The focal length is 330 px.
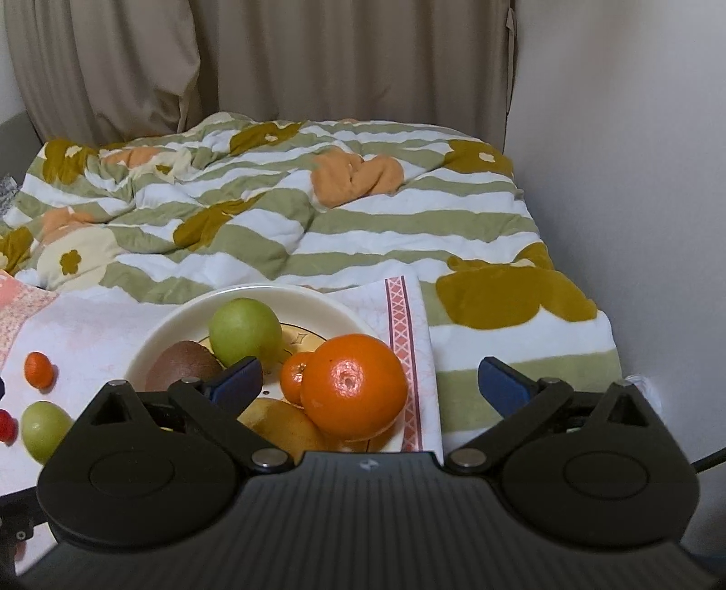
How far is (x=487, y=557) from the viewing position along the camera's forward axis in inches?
1.30

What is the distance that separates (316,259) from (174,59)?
3.218ft

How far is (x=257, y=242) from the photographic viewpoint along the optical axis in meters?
0.58

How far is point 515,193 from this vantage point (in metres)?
0.72

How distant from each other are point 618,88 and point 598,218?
30.4 cm

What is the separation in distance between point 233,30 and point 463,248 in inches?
43.06

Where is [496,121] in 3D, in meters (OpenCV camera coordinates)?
(0.467, -0.574, 1.078)

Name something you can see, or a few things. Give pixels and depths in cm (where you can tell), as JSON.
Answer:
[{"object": "loose green round fruit", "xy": [44, 430]}, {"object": "red cherry tomato", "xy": [6, 425]}, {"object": "small orange mandarin", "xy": [38, 369]}, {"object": "pale pink-patterned cloth", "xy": [91, 327], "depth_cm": 26.3}, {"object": "large orange", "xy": [354, 386], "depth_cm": 16.2}]

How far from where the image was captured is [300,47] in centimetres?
100.2

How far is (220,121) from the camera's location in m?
1.04

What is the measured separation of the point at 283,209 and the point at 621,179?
0.70 m

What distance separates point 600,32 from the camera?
1.503 feet

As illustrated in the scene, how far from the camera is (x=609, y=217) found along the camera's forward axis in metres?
0.59

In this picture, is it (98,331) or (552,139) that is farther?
(552,139)

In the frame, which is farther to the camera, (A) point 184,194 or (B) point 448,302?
(A) point 184,194

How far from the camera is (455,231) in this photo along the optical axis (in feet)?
2.10

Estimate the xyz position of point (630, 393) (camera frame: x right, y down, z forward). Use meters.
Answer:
(0.072, 0.031, 0.069)

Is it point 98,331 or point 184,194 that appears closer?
point 98,331
